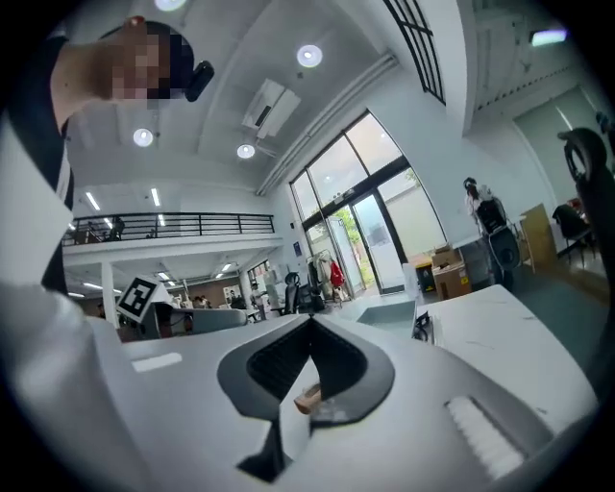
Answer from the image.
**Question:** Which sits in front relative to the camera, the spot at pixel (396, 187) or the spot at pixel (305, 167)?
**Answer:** The closer one is the spot at pixel (396, 187).

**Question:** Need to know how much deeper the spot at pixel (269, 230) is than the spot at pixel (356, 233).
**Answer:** The spot at pixel (269, 230) is farther by 1.64 metres.

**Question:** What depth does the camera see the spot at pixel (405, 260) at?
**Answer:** Somewhere near 2.81 metres.

